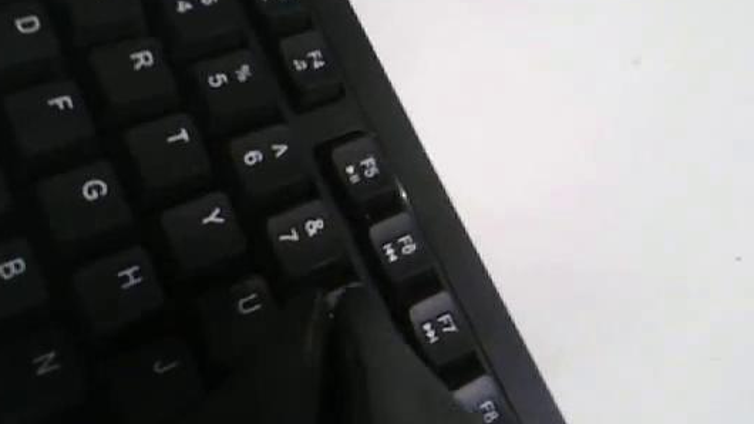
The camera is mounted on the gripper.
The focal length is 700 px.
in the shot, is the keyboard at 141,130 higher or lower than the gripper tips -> higher
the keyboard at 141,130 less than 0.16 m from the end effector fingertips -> yes
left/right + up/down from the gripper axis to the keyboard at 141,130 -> left by 0.039 m, up by 0.032 m
